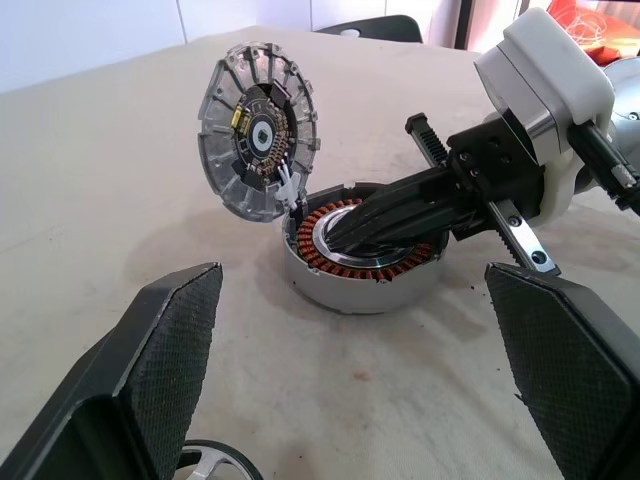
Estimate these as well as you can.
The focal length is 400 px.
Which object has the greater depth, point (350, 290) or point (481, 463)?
point (350, 290)
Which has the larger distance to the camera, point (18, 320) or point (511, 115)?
point (18, 320)
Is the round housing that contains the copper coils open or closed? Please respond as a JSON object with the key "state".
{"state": "open"}
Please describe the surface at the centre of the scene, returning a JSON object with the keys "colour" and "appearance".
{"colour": "beige", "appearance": "flat with scattered marks and specks"}
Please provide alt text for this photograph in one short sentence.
A robotic gripper reaches into an opened motor with copper windings on a beige surface.
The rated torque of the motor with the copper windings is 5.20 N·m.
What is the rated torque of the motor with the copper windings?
5.20 N·m
